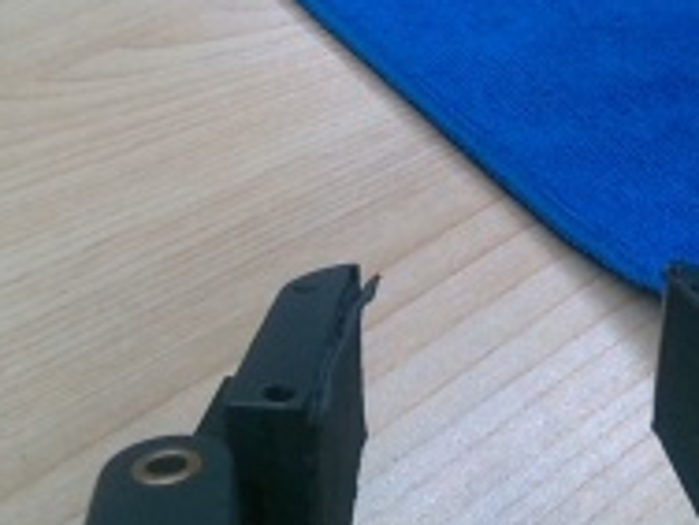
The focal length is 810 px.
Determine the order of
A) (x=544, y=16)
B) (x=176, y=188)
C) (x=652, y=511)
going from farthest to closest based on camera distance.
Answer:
(x=544, y=16)
(x=176, y=188)
(x=652, y=511)

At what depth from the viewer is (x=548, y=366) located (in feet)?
0.54

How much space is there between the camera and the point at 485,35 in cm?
22.5

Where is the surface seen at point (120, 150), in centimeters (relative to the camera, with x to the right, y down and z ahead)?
(-5.6, -2.7, 20.7)

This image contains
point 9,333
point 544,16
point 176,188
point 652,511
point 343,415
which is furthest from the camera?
point 544,16

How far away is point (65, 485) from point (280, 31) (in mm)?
135

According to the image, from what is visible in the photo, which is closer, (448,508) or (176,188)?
(448,508)

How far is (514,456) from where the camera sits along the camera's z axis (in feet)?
0.51

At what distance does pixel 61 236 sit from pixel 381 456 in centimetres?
9.1

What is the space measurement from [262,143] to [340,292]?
118mm

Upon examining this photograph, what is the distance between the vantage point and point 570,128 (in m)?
0.20

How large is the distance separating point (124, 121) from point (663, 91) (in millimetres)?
141

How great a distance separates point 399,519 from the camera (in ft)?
0.49

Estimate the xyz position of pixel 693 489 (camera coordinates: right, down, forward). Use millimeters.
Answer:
(40, 26, 89)

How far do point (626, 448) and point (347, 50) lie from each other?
13.2 cm

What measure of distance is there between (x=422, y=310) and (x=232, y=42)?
102mm

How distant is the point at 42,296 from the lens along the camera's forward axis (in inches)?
7.17

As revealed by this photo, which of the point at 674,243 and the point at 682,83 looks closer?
the point at 674,243

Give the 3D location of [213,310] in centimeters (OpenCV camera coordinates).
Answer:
(-2.9, 1.1, 17.8)

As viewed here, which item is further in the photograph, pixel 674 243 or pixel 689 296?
pixel 674 243

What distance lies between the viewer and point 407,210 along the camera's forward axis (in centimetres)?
19.2

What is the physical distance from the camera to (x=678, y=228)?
183mm

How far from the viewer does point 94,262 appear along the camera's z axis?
0.19m
